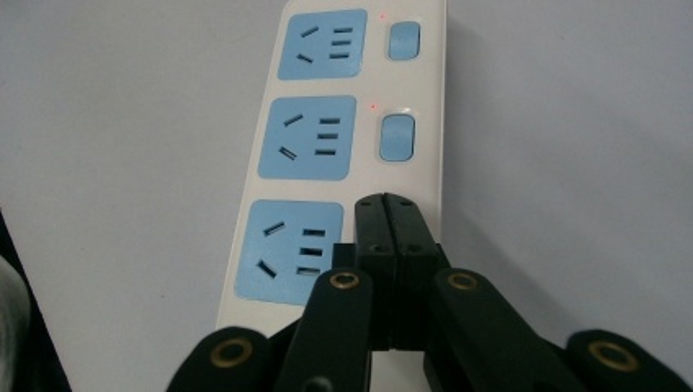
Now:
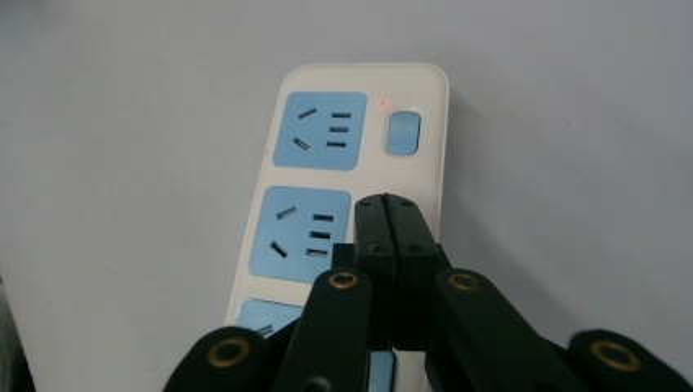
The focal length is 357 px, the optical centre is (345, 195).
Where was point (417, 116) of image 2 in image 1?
[417, 25]
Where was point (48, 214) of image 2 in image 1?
[50, 165]
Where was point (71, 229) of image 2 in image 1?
[74, 177]
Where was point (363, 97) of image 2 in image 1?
[363, 13]
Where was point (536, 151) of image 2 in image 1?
[534, 65]
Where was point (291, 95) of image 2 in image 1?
[292, 18]
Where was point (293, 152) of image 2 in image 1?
[296, 68]
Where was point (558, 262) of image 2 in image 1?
[561, 164]
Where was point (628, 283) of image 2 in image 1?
[631, 177]
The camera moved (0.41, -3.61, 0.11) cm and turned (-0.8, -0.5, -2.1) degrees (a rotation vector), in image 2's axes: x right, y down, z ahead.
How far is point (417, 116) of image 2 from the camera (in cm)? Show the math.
Match in image 1: (417, 25)
Lens distortion: small
Corrected for the turn = (417, 25) rotated by (0.8, 0.5, 2.1) degrees = (427, 21)
Disparity in y = 21 - 116 = -95 px
Pixels from centre = 21 - 195 = -174 px
Depth = (focal length × move down - pixels from centre × move ahead) / disparity = (357 × (-3.61) - (-174) × 0.11) / (-95) = (-1288.77 - (-19.14)) / (-95) = -1269.63 / (-95) = 13.4 cm
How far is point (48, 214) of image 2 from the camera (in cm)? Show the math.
Match in image 1: (50, 165)
Lens distortion: small
Corrected for the turn = (50, 165) rotated by (0.8, 0.5, 2.1) degrees = (56, 150)
Disparity in y = 150 - 214 = -64 px
Pixels from centre = 150 - 195 = -45 px
Depth = (focal length × move down - pixels from centre × move ahead) / disparity = (357 × (-3.61) - (-45) × 0.11) / (-64) = (-1288.77 - (-4.95)) / (-64) = -1283.82 / (-64) = 20.1 cm
